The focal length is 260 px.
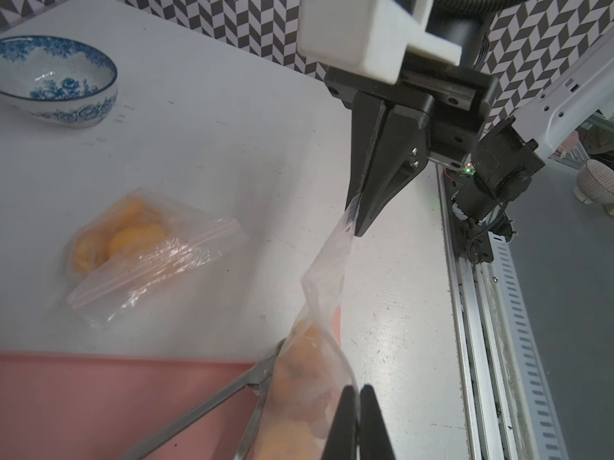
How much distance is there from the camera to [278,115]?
0.460 metres

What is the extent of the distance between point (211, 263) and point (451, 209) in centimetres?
37.9

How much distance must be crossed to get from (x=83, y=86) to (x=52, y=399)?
334 mm

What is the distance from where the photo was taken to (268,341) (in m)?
0.270

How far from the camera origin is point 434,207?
42.6 cm

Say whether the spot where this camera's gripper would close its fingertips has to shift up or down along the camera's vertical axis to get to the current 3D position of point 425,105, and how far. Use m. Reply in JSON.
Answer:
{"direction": "up", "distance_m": 0.118}

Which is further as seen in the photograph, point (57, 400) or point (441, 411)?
point (441, 411)

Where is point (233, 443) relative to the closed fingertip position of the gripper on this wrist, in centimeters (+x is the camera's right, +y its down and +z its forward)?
(-7.5, 11.7, 13.1)

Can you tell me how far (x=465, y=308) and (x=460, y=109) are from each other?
29.1 cm

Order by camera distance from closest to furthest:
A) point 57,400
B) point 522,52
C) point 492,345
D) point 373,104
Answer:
point 373,104
point 57,400
point 492,345
point 522,52

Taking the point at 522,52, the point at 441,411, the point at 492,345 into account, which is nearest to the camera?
the point at 441,411

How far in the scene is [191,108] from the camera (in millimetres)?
427

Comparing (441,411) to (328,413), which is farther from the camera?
(441,411)

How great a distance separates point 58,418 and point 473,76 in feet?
1.184

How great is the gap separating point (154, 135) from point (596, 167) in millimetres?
866

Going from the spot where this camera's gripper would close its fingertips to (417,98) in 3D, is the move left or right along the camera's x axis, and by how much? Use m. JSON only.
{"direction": "right", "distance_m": 0.048}

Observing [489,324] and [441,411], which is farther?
[489,324]

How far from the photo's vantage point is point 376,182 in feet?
0.529

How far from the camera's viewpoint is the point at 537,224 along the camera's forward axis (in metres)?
0.453

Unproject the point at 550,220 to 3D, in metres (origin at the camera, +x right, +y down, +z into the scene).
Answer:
(0.495, -0.019, 0.466)

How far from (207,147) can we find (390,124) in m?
0.313

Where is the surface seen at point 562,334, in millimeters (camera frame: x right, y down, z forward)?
(386, 148, 337)

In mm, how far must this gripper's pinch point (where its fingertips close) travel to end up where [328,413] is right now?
11

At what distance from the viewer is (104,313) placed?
261 millimetres

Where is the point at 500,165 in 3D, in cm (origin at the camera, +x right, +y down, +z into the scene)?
(26.7, -8.4, 32.8)

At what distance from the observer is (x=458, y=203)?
404 millimetres

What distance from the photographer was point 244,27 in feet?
1.855
